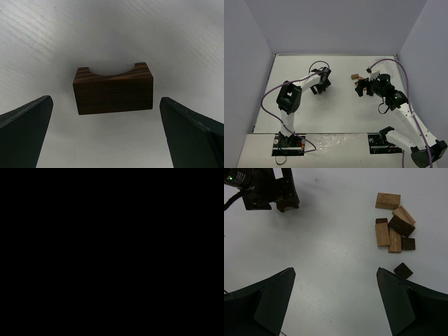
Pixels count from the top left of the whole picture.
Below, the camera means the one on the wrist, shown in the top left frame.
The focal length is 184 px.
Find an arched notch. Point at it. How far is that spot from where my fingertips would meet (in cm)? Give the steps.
Where the fingertips would meet: pixel (105, 100), depth ≈ 14.9 cm
Arched notch: pixel (113, 89), depth ≈ 13.6 cm
Ahead = object depth - fingertip depth = 13.6 - 14.9 = -1.3 cm
Right of the fingertips ≈ 0.6 cm
Down from the fingertips ≈ -0.9 cm
Distance = sqrt(ahead^2 + right^2 + down^2) = sqrt((-1.3)^2 + 0.6^2 + (-0.9)^2) = 1.7 cm
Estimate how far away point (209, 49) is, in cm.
15.7
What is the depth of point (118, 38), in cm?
15.0
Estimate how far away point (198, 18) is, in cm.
14.6
